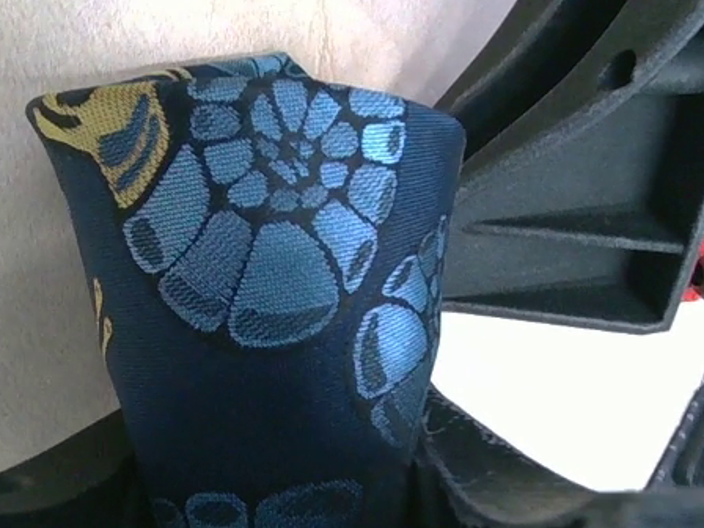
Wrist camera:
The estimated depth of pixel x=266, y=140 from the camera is 7.4 cm.
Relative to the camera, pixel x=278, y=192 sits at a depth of 7.5 cm.
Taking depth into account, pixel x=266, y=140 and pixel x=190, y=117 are 0.9 cm apart.
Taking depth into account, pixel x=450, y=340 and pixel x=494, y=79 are 10.5 cm apart.
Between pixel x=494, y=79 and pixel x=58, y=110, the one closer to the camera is pixel x=58, y=110.
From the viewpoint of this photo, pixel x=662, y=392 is 40.2 cm away.
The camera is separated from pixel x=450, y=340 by 23.8 cm.
